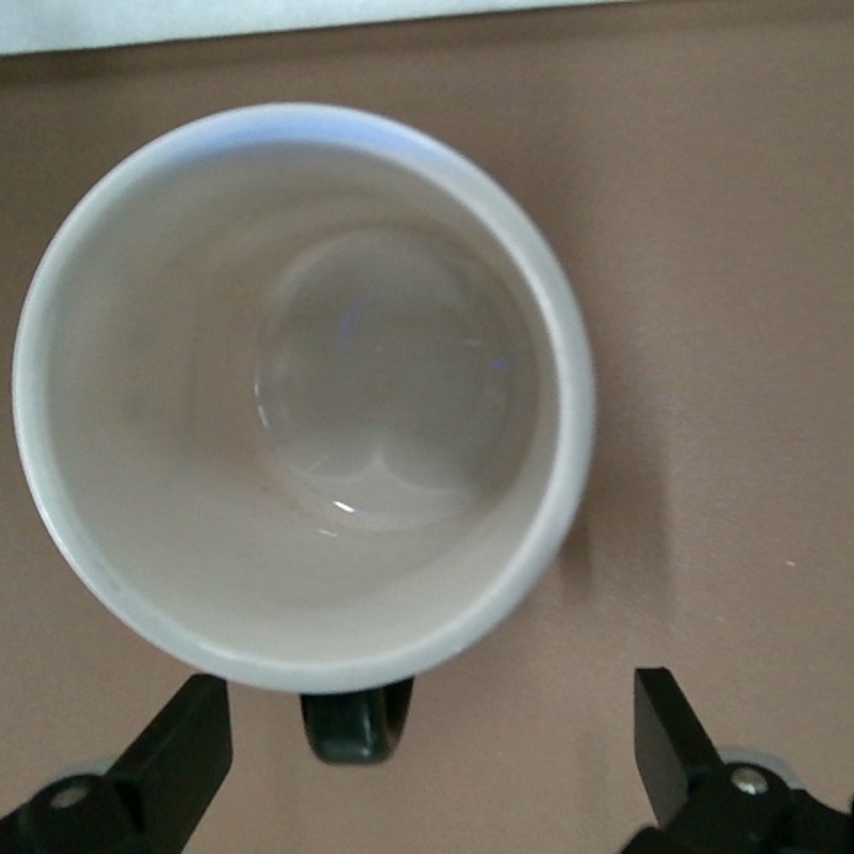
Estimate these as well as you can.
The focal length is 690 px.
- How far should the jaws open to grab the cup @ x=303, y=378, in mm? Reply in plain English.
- roughly 97 mm
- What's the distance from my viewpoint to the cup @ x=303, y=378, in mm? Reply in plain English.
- Its depth is about 200 mm.
